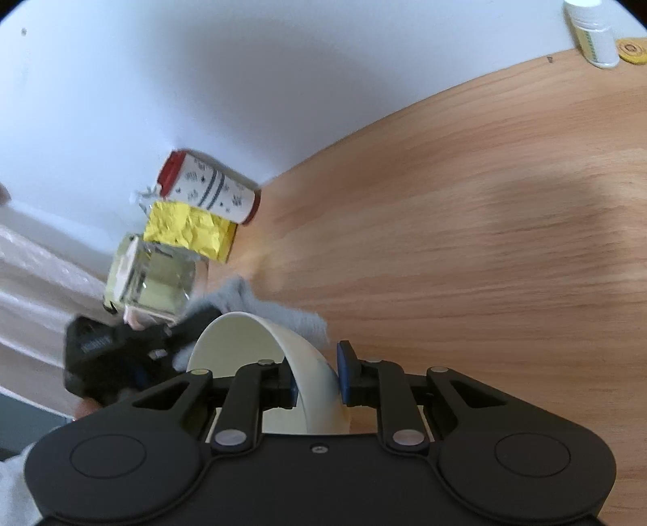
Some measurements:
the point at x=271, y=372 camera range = 4 inches
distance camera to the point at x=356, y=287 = 11 inches
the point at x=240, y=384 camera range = 3 inches
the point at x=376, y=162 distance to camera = 13 inches
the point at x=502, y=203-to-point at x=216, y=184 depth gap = 11 inches
